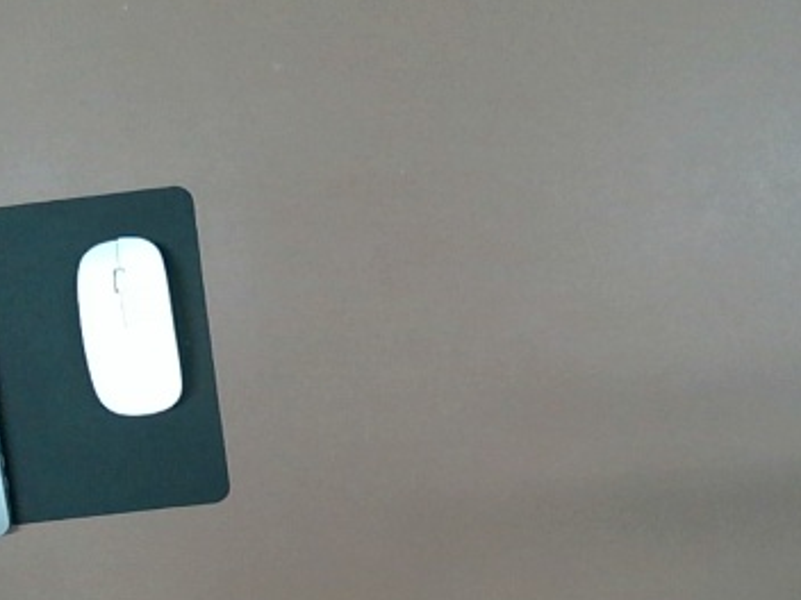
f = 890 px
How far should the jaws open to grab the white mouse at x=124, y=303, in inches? 2.4
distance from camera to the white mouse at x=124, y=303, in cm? 56.3
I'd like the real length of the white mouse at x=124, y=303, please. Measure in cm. 11.2
